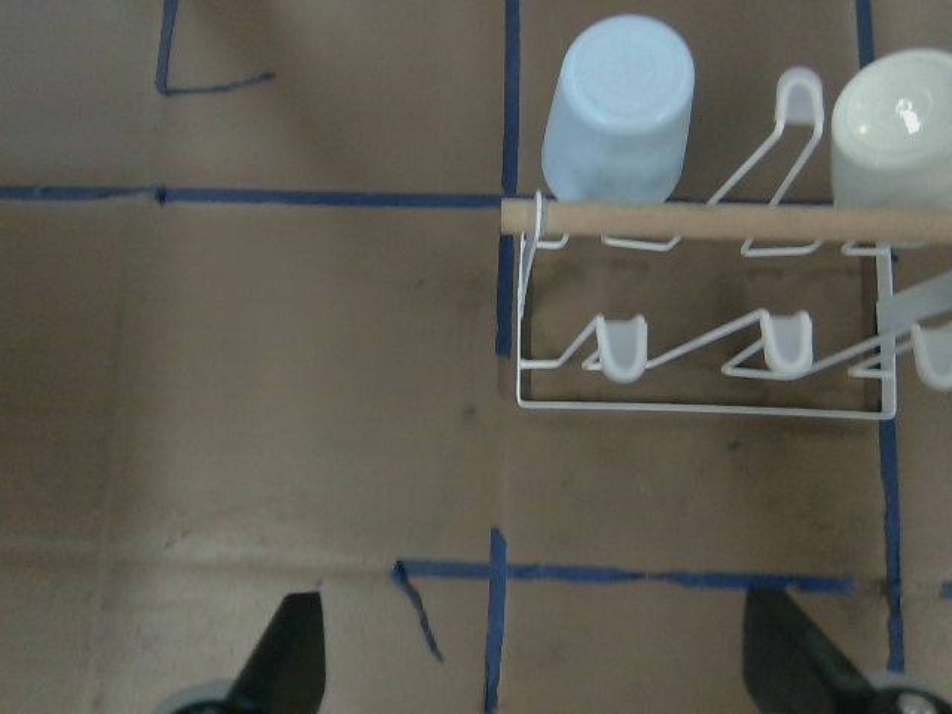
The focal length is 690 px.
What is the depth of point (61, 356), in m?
0.453
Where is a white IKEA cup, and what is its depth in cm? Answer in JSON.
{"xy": [619, 118], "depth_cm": 30.3}
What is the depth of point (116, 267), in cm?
45.9
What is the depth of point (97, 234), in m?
0.462
